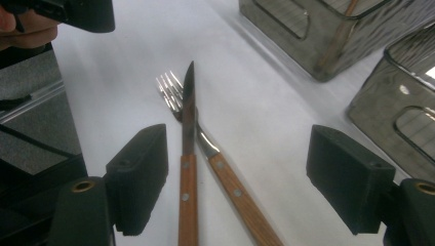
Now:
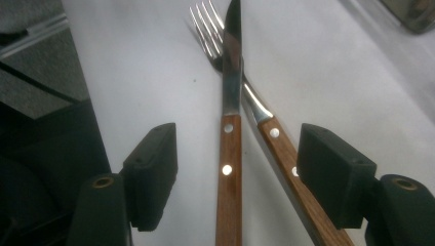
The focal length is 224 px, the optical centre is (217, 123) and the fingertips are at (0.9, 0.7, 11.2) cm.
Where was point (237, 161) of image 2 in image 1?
[193, 189]
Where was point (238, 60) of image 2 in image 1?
[193, 109]
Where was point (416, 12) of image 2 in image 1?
[318, 68]
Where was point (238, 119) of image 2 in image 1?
[193, 157]
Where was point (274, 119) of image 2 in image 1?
[219, 153]
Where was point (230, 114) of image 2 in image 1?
[187, 154]
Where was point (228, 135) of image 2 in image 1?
[185, 170]
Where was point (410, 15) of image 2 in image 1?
[315, 70]
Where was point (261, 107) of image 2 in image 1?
[210, 144]
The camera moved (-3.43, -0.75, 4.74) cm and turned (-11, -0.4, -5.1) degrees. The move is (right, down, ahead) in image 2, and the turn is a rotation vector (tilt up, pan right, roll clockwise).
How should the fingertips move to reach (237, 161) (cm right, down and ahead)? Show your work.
In image 1: (193, 189)
Lens distortion: small
Without the rotation = (193, 189) rotated by (11, 0.4, 5.1) degrees = (192, 142)
Shift in x = 192 − 237 = -45 px
Pixels from centre = 192 − 217 = -25 px
Depth = (focal length × move right − pixels from centre × move ahead) ÷ shift = (224 × (-3.43) − (-25) × 4.74) ÷ (-45) = (-768.32 − (-118.5)) ÷ (-45) = -649.82 ÷ (-45) = 14.4 cm
Right of the camera = (x − centre x) × depth ÷ focal length = (237 − 217) × 14.4 ÷ 224 = 1.3 cm
Down from the camera = (y − centre y) × depth ÷ focal length = (161 − 123) × 14.4 ÷ 224 = 2.4 cm
Offset = (right, down, depth) − fingertips = (1.3, 2.4, 14.4) − (0.9, 0.7, 11.2) = (0.4, 1.7, 3.2) cm
Between the fingers? no
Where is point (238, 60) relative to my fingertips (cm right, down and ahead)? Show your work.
In image 1: (193, 109)
Lens distortion: small
Without the rotation = (193, 109) rotated by (11, 0.4, 5.1) degrees = (197, 63)
Shift in x = 197 − 238 = -41 px
Pixels from centre = 197 − 217 = -20 px
Depth = (focal length × move right − pixels from centre × move ahead) ÷ shift = (224 × (-3.43) − (-20) × 4.74) ÷ (-41) = (-768.32 − (-94.8)) ÷ (-41) = -673.52 ÷ (-41) = 16.4 cm
Right of the camera = (x − centre x) × depth ÷ focal length = (238 − 217) × 16.4 ÷ 224 = 1.5 cm
Down from the camera = (y − centre y) × depth ÷ focal length = (60 − 123) × 16.4 ÷ 224 = -4.6 cm
Offset = (right, down, depth) − fingertips = (1.5, -4.6, 16.4) − (0.9, 0.7, 11.2) = (0.6, -5.3, 5.2) cm
Between the fingers? no
